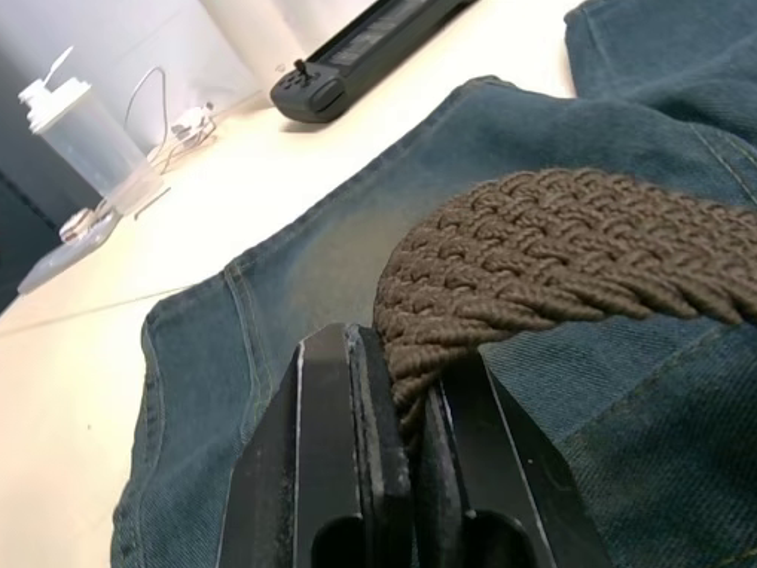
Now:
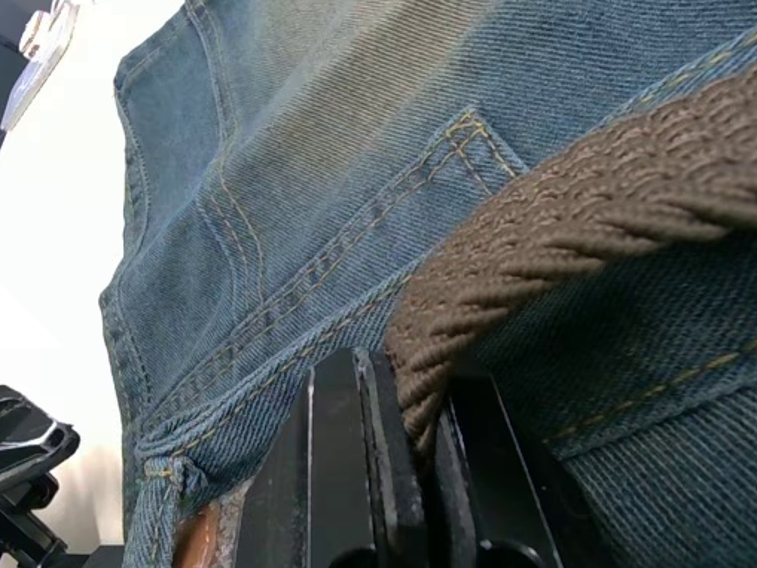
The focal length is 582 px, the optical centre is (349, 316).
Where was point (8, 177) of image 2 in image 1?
[11, 335]
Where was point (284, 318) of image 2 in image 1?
hidden
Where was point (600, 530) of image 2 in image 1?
on the gripper
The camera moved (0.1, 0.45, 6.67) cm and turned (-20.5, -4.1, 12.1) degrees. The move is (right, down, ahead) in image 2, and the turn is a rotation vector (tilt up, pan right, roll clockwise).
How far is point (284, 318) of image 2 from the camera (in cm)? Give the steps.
In image 1: hidden, so can't triangulate
Depth by eye ≈ 14.6 cm
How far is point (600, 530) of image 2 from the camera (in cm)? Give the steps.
In image 1: it moves with the camera, so can't triangulate
Depth by eye ≈ 6.1 cm
